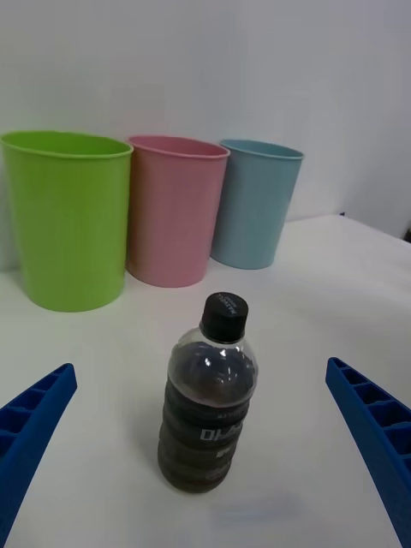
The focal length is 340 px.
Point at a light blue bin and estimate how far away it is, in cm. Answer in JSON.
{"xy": [254, 204], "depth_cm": 60.9}
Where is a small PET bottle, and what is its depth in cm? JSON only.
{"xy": [208, 400], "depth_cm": 23.0}
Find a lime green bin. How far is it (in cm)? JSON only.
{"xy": [67, 217], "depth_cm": 41.5}
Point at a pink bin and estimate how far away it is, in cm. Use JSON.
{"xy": [175, 211], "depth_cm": 51.0}
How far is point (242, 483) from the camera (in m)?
0.307
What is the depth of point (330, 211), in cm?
106.8
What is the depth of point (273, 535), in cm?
27.3
